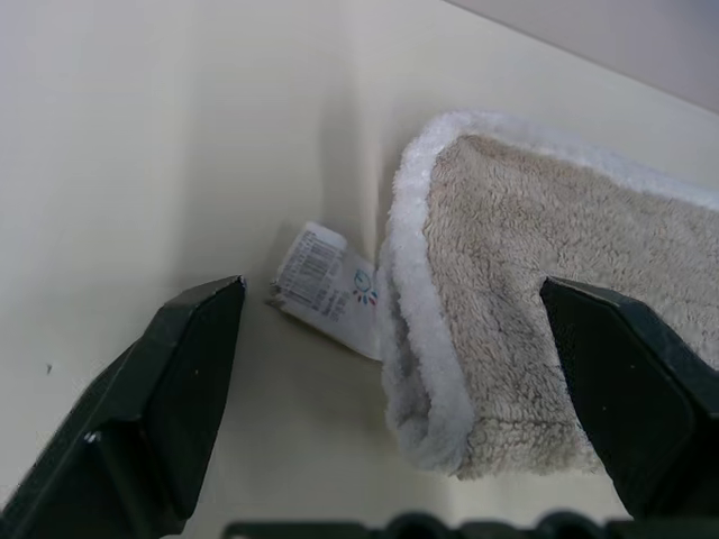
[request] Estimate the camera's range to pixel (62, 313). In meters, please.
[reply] 0.090
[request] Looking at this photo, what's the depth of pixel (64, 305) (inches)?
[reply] 3.6
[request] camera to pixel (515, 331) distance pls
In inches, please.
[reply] 4.2
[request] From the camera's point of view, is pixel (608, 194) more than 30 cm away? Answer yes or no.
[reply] No.
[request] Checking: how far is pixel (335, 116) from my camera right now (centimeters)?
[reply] 13.8
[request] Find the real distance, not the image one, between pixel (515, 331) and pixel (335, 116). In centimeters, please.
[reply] 8.4
